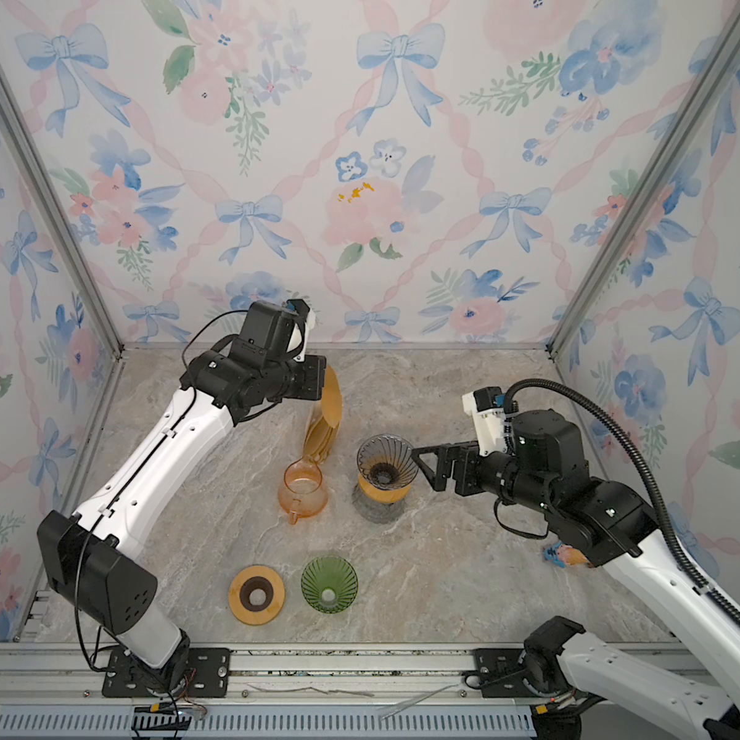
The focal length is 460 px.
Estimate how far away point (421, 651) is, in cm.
78.9
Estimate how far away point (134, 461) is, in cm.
46.9
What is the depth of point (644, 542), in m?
0.47
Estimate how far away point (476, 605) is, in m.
0.83
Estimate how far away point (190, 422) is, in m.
0.49
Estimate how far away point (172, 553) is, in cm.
88.6
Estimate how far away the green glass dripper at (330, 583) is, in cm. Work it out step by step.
Actual size: about 9.8 cm
Opposite edges: (302, 583), (359, 583)
Apparent size = 359 - 302 = 57 px
Depth = focal length * actual size / apparent size = 460 * 9.8 / 57 = 79.1 cm
